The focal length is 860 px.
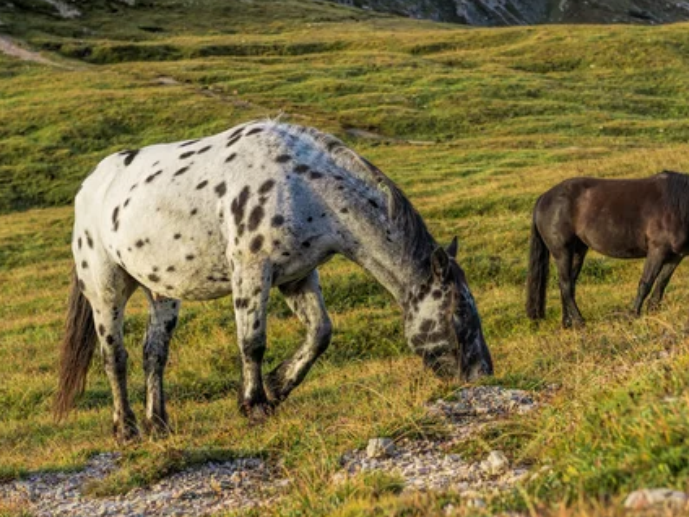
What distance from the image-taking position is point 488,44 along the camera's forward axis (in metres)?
78.7

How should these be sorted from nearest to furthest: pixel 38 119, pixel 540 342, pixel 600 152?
pixel 540 342, pixel 600 152, pixel 38 119

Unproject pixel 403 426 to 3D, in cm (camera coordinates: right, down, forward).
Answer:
(59, 166, 849)

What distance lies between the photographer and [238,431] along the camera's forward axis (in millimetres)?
10451

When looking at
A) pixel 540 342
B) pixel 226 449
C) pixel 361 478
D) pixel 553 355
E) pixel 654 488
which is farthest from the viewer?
pixel 540 342

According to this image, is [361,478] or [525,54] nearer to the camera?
[361,478]

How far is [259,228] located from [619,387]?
497cm

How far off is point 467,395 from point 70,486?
4.39 m

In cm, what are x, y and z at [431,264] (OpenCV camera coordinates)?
(105, 7, 1041)

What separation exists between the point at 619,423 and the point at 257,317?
18.0 ft

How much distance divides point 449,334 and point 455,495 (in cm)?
430

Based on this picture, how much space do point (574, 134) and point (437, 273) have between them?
125ft

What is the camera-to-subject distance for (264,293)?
10.4 meters

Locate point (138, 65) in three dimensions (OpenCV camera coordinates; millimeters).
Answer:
(-17113, -16076, 73198)

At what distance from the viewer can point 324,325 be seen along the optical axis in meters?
11.1

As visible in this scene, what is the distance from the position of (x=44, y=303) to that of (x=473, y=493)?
21324mm

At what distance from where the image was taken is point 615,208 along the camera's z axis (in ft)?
53.4

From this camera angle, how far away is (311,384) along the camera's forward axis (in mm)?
13921

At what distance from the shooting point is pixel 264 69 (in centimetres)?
6697

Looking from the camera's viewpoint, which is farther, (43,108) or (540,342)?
(43,108)

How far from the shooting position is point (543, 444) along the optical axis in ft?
22.9

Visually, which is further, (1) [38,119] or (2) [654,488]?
(1) [38,119]

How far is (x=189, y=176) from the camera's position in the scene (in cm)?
1129
